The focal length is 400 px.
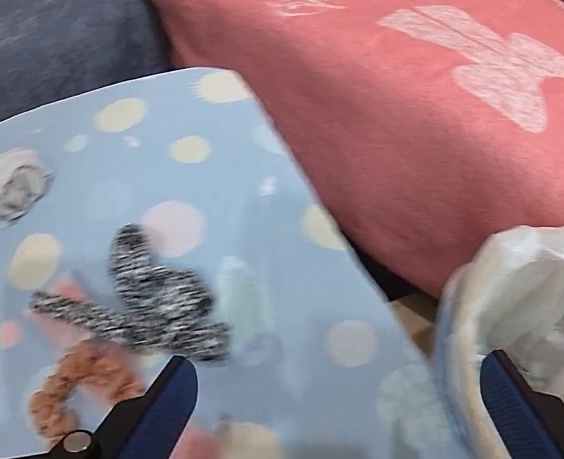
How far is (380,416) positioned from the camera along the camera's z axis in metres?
0.203

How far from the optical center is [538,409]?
0.235ft

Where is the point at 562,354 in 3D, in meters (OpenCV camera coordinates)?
(0.288, 0.130, 0.331)

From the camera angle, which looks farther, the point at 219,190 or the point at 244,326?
the point at 219,190

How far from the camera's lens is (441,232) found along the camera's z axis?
0.393 metres

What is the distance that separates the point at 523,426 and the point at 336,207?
413mm

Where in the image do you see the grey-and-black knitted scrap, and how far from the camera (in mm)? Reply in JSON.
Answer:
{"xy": [151, 304], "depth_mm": 221}

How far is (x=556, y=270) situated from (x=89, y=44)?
67.8 cm

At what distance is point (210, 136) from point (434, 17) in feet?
1.084

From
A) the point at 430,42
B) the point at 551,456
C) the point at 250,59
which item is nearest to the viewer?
the point at 551,456

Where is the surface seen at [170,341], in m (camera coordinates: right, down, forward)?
(-0.061, 0.059, 0.206)

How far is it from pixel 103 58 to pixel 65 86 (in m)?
0.077

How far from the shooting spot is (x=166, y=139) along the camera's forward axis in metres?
0.327

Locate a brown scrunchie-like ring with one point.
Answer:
(73,396)

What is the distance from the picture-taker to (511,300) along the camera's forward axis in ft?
1.073

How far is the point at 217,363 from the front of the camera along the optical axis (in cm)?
21.8

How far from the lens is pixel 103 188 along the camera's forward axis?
0.951ft

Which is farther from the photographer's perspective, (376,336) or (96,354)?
(376,336)

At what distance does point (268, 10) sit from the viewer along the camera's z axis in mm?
411
